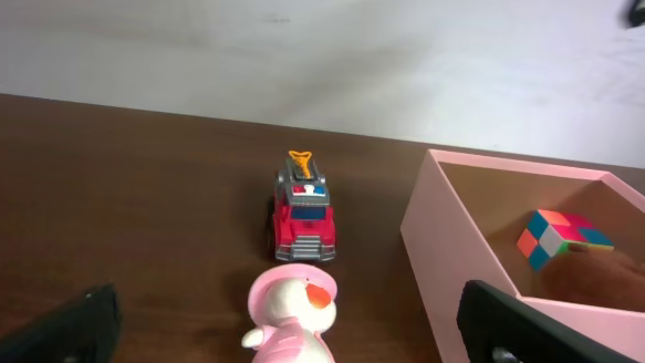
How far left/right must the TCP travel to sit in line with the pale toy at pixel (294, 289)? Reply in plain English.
Looks like 0.3 cm right.

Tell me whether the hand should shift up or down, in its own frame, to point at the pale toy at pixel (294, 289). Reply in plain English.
It's down.

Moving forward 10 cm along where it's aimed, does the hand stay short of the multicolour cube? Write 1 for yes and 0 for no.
1

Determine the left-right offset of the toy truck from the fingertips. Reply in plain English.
Around 1.0 cm right.

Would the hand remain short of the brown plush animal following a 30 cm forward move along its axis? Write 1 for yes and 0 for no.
0

